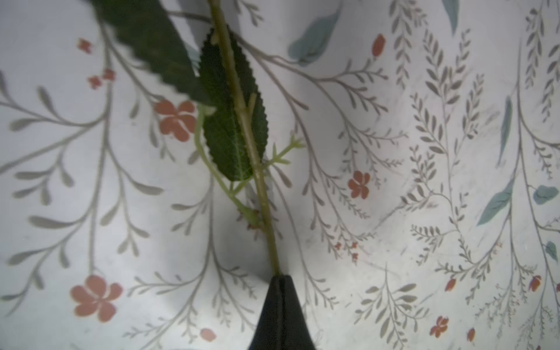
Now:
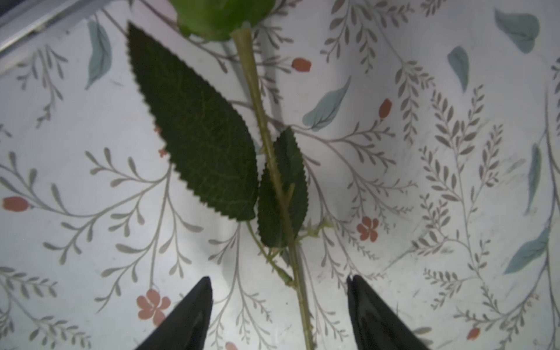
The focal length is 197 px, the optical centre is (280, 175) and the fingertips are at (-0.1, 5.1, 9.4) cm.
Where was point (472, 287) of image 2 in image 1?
[451, 240]
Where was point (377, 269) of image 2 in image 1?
[368, 228]
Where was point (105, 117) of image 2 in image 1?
out of view
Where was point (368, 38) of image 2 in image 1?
out of view
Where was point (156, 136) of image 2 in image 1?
[84, 57]
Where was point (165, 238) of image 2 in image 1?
[109, 205]
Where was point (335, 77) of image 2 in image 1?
[326, 0]
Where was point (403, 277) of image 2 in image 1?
[392, 235]
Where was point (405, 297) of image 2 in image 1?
[393, 256]
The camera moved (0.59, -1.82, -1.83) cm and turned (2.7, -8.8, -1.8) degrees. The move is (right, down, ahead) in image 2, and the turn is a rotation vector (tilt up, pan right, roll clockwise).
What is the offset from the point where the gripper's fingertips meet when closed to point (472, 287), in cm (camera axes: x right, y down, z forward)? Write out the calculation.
Match in image 1: (451, 240)
Lens distortion: small
With the camera's turn undone = (451, 240) rotated by (-2.7, 8.8, 1.8) degrees = (514, 270)
Shift in x = 514 − 472 = 42 px
Pixels from centre = 514 − 280 = 234 px
Depth = (focal length × move right − pixels from centre × move ahead) ÷ shift = (197 × 0.59 − 234 × (-1.83)) ÷ 42 = (116.23 − (-428.22)) ÷ 42 = 544.45 ÷ 42 = 13.0 cm
Right of the camera ≈ 12.7 cm
Down from the camera ≈ 7.0 cm
From the fingertips = (right, down, depth) − fingertips = (12.7, 7.0, 13.0) − (-0.1, 5.1, 9.4) = (12.8, 1.9, 3.6) cm
Between the fingers? no
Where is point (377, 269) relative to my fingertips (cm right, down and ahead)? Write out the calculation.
Match in image 1: (368, 228)
Lens distortion: small
With the camera's turn undone = (368, 228) rotated by (-2.7, 8.8, 1.8) degrees = (407, 247)
Shift in x = 407 − 377 = 30 px
Pixels from centre = 407 − 280 = 127 px
Depth = (focal length × move right − pixels from centre × move ahead) ÷ shift = (197 × 0.59 − 127 × (-1.83)) ÷ 30 = (116.23 − (-232.41)) ÷ 30 = 348.64 ÷ 30 = 11.6 cm
Right of the camera ≈ 5.7 cm
Down from the camera ≈ 5.2 cm
From the fingertips = (right, down, depth) − fingertips = (5.7, 5.2, 11.6) − (-0.1, 5.1, 9.4) = (5.8, 0.1, 2.2) cm
Between the fingers? no
